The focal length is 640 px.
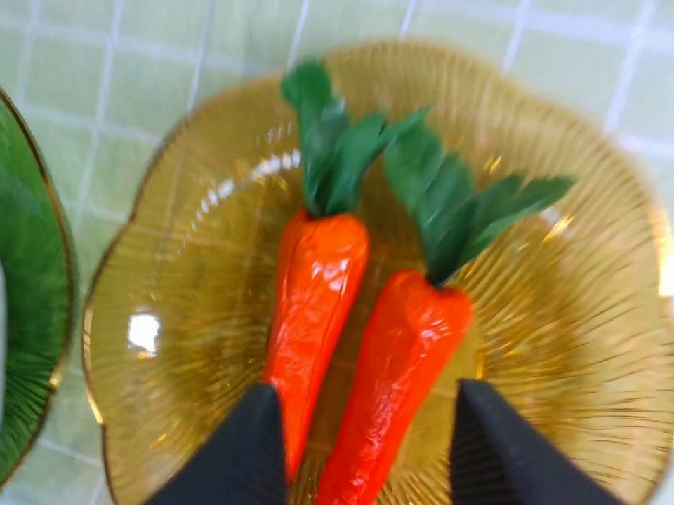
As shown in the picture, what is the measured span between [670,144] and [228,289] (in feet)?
0.658

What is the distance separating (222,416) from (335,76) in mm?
165

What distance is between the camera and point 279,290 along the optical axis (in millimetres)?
263

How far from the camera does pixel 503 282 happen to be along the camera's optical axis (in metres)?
0.273

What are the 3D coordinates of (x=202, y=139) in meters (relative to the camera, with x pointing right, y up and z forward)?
(-0.056, 0.047, 0.267)

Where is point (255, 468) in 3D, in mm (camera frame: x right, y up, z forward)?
(-12, -31, 92)

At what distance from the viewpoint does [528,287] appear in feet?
0.882

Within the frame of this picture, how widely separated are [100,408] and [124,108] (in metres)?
0.145

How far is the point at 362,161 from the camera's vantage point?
25.2cm

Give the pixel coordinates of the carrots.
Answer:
(314, 294)

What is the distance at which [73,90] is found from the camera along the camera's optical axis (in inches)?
12.77

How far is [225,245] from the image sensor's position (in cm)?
29.3

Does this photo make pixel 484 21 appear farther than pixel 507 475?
Yes

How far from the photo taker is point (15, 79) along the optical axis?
333mm

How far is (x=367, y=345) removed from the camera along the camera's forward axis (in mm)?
260

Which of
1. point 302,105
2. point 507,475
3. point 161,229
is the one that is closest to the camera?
point 507,475

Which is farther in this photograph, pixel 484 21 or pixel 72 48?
pixel 72 48

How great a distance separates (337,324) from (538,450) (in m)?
0.178
